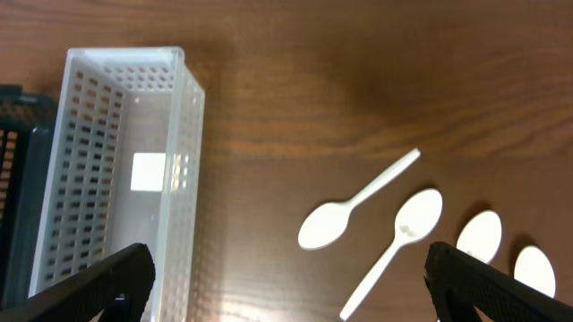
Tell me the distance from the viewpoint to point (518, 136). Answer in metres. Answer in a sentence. The camera sees point (518, 136) at a depth of 0.320 m.
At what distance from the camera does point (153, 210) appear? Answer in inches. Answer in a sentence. Relative to the camera, point (153, 210) sits at a depth of 13.6 in.
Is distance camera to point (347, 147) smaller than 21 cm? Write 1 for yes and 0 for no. 0
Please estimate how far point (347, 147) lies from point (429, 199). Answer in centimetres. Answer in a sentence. As the crow flies, point (347, 147) to point (429, 199) is 10.3 cm.
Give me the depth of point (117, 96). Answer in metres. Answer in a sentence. The estimated depth of point (117, 96) from the camera is 0.355 m.
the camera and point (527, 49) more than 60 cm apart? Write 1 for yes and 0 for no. 0
